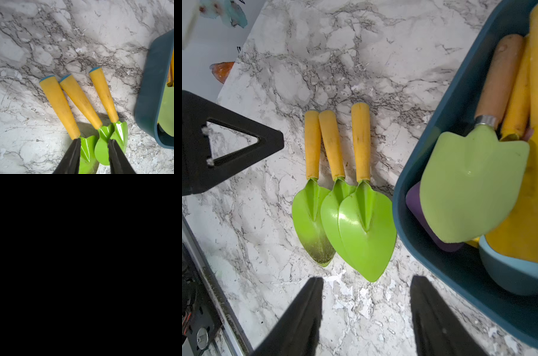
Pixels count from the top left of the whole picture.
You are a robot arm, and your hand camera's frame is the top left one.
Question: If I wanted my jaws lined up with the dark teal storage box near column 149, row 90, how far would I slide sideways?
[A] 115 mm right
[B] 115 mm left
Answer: A

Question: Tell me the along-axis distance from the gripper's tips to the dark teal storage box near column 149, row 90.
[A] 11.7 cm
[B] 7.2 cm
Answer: A

